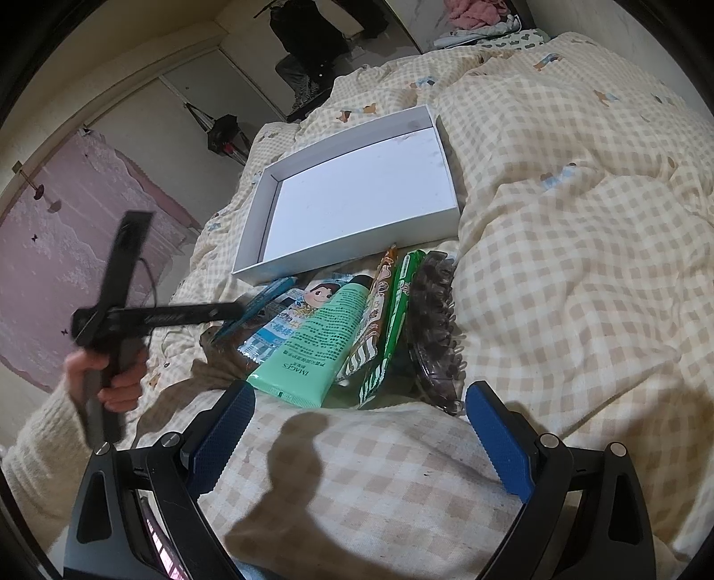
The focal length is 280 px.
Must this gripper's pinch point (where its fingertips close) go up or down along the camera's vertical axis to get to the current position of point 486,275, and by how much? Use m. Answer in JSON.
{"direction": "up", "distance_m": 0.055}

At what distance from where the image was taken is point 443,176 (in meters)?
0.265

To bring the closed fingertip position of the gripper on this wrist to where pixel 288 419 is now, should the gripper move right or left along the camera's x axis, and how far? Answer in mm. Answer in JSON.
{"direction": "left", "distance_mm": 37}

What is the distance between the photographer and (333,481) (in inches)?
3.49

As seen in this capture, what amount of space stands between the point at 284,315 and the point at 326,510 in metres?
0.182

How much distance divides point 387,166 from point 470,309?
0.227m

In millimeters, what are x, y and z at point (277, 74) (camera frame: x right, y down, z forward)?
(-767, -2164, 1817)

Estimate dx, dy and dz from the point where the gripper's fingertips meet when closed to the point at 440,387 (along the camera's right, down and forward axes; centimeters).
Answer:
(4.5, 1.0, 1.7)

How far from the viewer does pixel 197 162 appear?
154.2 centimetres

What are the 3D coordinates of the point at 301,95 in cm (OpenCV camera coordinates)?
(-47.9, -172.7, 174.5)

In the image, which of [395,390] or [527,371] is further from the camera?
[395,390]

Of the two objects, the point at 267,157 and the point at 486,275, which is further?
the point at 267,157

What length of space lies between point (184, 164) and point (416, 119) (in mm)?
1902

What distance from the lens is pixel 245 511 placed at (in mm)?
86

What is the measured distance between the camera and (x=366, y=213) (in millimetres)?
295

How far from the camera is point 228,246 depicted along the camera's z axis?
399 mm

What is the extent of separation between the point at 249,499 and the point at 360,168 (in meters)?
0.357

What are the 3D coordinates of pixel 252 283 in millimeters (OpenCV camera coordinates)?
(-138, -28, 335)

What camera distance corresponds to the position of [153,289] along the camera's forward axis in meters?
1.293

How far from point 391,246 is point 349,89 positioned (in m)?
0.724

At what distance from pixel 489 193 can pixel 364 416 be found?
179mm

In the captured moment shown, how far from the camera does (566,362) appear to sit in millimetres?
102

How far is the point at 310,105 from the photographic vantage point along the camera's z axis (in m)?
1.702

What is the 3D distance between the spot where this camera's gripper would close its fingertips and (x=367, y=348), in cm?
2.8

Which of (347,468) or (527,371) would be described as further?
(527,371)

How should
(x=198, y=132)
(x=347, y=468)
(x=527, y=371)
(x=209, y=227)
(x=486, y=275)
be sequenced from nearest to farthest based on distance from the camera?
(x=347, y=468), (x=527, y=371), (x=486, y=275), (x=209, y=227), (x=198, y=132)

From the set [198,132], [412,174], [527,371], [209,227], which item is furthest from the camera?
[198,132]
